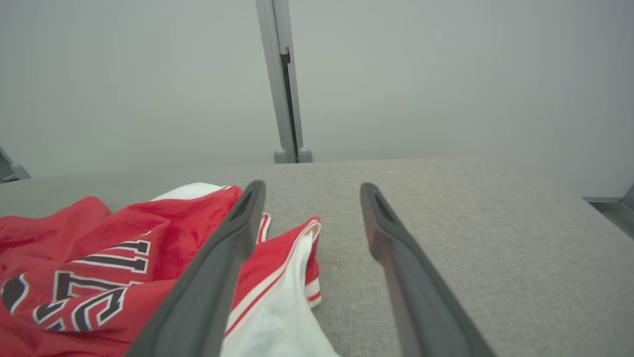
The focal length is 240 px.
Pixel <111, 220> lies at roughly 8.9 inches from the camera.
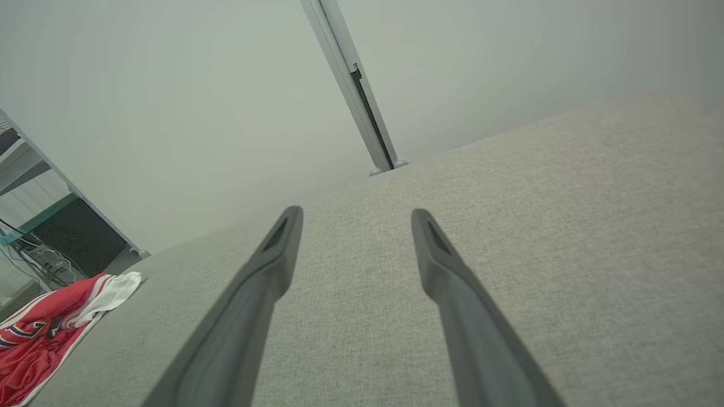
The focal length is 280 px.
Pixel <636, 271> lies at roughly 6.5 inches from the camera.
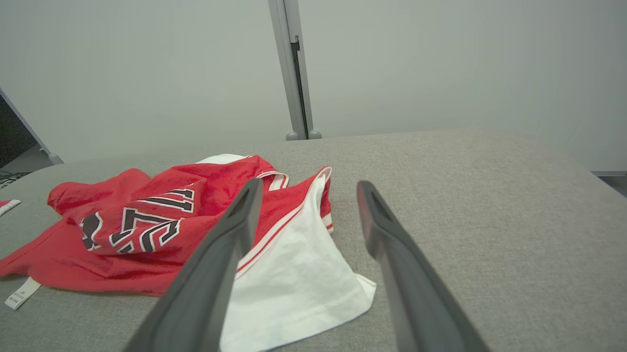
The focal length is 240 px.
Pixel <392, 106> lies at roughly 25.6 inches from the camera.
